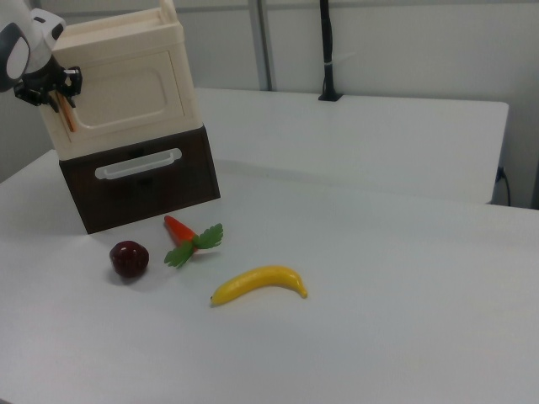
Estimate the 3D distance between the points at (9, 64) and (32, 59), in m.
0.108
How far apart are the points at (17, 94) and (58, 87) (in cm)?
7.9
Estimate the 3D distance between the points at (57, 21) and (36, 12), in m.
0.046
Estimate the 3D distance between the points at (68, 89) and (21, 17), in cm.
24.9
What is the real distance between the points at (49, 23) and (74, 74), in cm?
12.1
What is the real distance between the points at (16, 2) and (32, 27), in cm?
6.2
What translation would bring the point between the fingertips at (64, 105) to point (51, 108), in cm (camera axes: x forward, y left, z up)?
-1.6, 2.1, -1.0
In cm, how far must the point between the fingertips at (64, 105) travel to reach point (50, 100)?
3.9
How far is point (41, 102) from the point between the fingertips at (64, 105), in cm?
5.5
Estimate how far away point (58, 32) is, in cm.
95.4
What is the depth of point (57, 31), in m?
0.950
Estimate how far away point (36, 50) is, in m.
0.902
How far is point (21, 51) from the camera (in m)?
0.829
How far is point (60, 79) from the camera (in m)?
1.024
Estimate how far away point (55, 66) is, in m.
0.981
